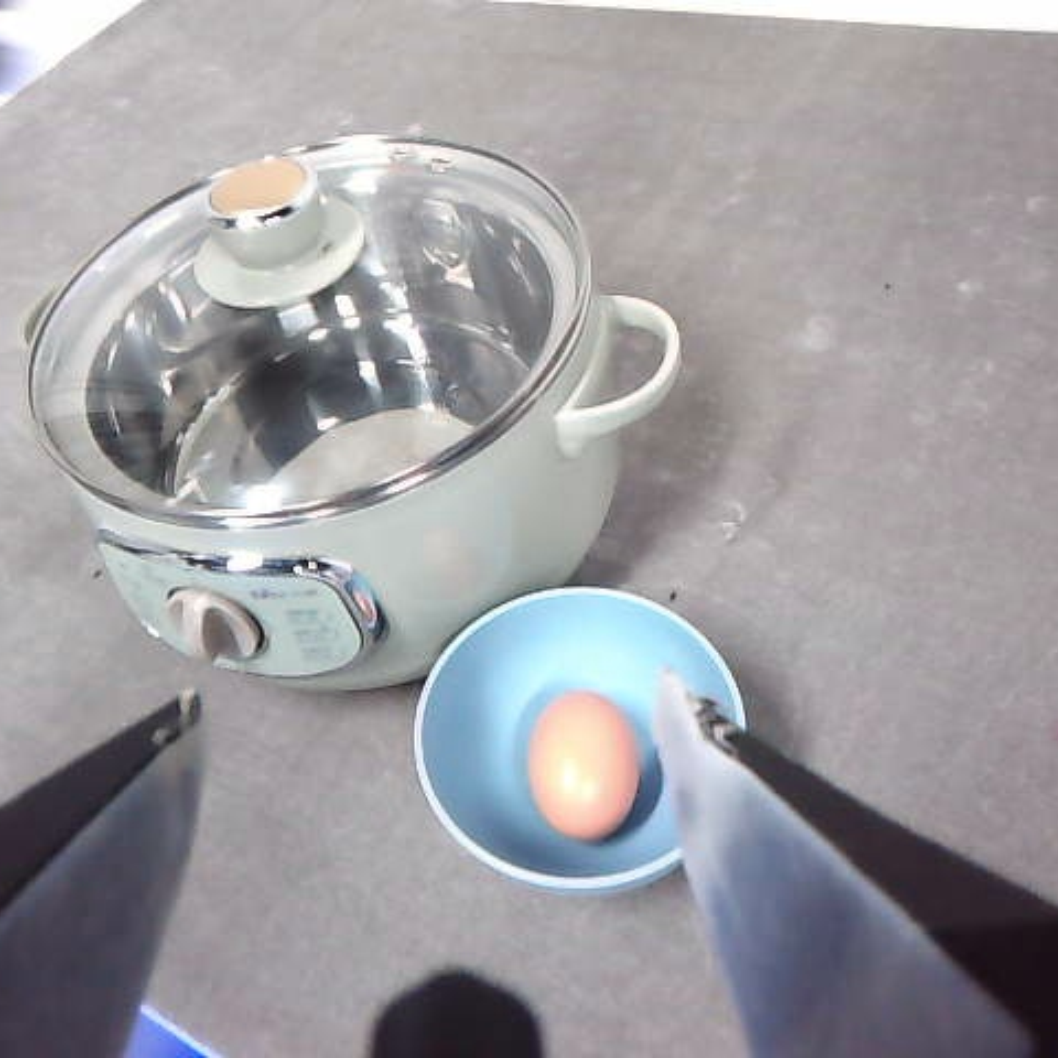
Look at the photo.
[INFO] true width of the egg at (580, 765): 4 cm.
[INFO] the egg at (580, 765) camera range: 37 cm.
